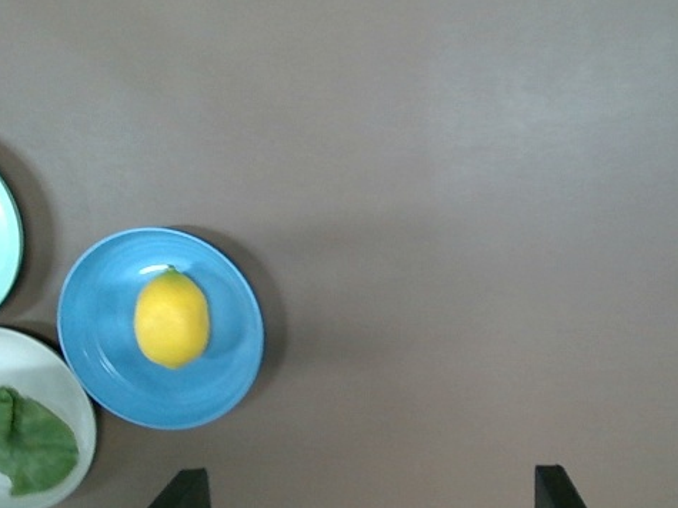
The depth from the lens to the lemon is 478 mm.
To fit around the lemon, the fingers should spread 69 mm.
